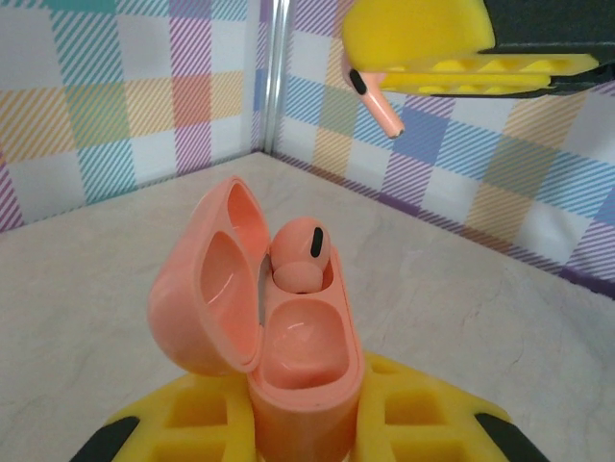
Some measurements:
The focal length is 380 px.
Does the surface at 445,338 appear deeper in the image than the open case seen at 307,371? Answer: yes
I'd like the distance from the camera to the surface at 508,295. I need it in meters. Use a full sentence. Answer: The surface at 508,295 lies at roughly 0.520m from the camera.
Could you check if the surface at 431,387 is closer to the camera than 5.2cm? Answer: no
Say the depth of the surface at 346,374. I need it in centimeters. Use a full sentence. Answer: The estimated depth of the surface at 346,374 from the camera is 6.5cm.
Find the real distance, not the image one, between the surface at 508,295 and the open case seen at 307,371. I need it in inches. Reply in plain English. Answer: Straight-line distance, the surface at 508,295 to the open case seen at 307,371: 21.2in.
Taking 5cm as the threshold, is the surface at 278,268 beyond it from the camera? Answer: yes
